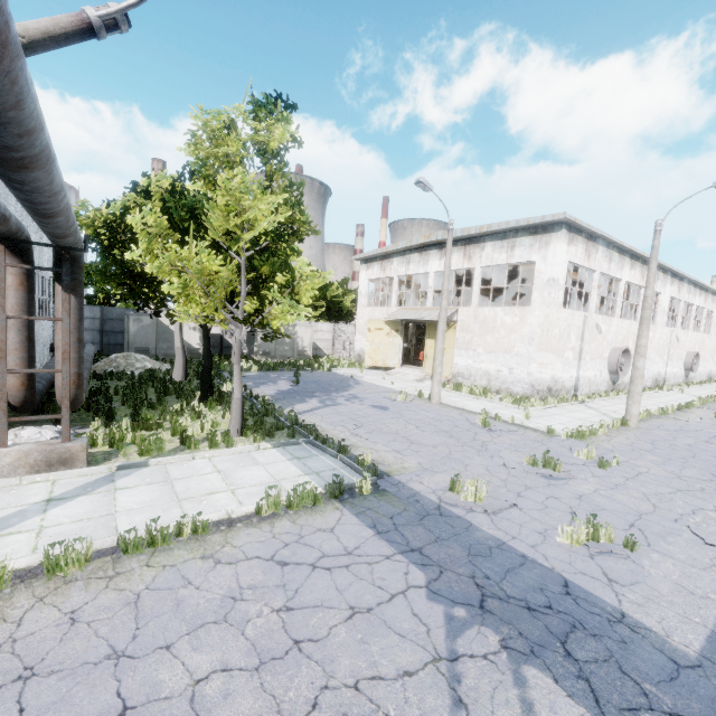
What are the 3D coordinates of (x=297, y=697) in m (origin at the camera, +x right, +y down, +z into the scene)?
(-0.59, 3.26, 3.44)

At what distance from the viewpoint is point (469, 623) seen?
446 cm

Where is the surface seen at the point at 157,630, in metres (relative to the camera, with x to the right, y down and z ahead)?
(-2.28, 3.09, 4.06)

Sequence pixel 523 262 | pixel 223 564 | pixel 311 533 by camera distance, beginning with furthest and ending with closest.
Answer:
1. pixel 523 262
2. pixel 311 533
3. pixel 223 564

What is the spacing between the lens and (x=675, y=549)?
6434 mm

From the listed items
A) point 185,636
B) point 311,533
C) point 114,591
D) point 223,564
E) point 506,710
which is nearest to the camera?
point 506,710

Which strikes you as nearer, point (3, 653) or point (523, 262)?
point (3, 653)

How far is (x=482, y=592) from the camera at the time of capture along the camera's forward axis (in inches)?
198

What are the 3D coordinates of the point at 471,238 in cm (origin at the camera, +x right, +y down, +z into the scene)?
(755, -793, 2381)

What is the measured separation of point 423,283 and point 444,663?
3340 centimetres

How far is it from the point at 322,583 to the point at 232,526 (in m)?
2.09

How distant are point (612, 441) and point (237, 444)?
524 inches

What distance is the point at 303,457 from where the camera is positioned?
378 inches

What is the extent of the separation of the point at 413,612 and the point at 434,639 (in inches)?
16.7

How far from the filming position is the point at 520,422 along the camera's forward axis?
48.7ft

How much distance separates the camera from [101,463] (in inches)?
327

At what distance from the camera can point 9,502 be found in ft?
21.1

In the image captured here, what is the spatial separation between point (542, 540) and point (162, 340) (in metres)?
26.6

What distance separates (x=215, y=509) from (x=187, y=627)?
2.66 meters

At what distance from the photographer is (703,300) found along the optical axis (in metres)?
36.2

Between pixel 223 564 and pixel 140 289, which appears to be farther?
pixel 140 289

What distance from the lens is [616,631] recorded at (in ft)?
14.8

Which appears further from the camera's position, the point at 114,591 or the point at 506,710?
the point at 114,591
